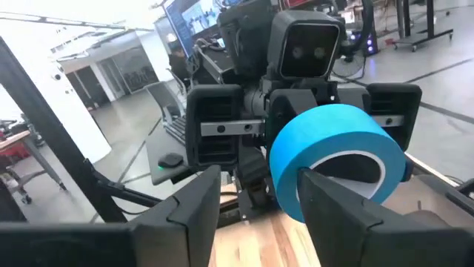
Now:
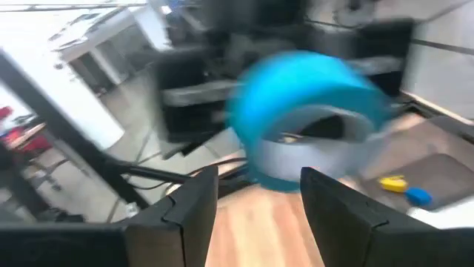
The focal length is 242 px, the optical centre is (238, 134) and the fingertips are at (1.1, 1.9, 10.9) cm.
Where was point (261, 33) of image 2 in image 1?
[287, 81]
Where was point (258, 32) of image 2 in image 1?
[284, 80]
